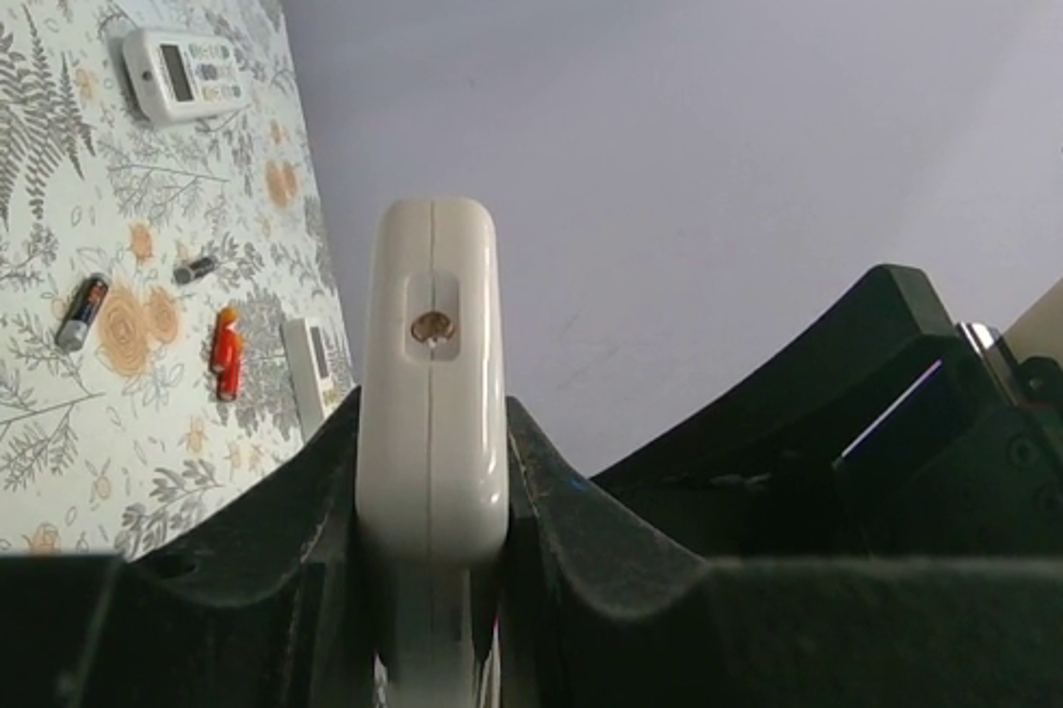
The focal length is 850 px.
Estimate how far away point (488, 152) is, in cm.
79.7
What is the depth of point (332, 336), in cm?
72.1
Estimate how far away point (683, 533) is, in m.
0.203
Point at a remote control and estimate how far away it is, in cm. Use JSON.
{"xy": [187, 76], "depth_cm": 47.6}
